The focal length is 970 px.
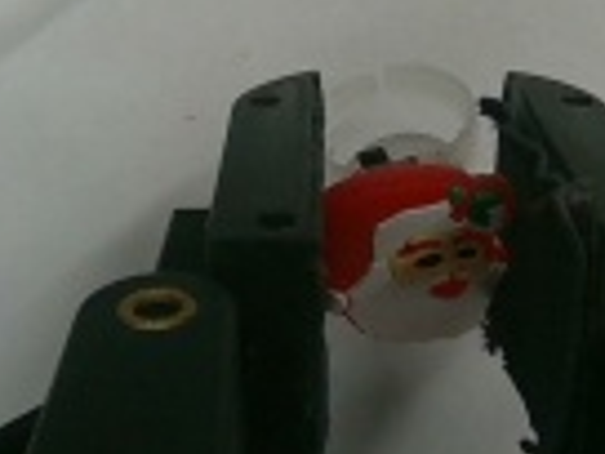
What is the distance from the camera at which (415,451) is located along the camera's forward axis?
12.4 centimetres

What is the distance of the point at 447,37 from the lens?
0.14 meters

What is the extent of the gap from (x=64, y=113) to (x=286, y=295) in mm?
81

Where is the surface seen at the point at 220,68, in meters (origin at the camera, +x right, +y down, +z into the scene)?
(-0.012, -0.024, 0.143)

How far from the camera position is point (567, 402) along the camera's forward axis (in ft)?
0.23

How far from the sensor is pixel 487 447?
12.4 cm

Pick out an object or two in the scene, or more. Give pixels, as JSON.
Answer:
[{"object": "small Santa-face ring", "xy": [411, 229]}]

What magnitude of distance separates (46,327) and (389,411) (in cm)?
4.6

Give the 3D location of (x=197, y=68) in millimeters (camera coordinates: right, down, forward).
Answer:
(-16, -24, 143)

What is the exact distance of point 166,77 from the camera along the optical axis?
0.469 feet

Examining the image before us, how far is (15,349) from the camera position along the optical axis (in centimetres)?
12.9

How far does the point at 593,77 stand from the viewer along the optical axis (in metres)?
0.14

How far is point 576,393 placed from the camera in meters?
0.07
